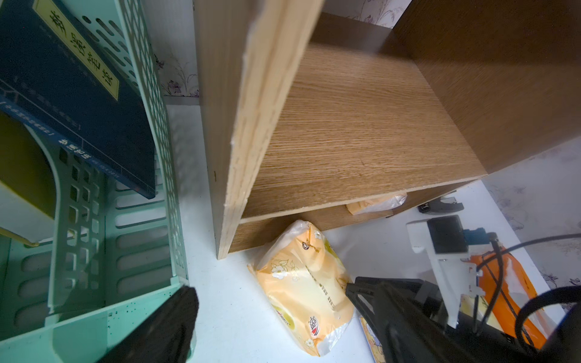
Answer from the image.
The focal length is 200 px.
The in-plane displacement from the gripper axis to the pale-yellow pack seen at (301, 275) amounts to 1.7 centimetres right and 11.4 centimetres down.
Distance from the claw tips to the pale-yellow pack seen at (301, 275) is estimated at 15.5 centimetres.
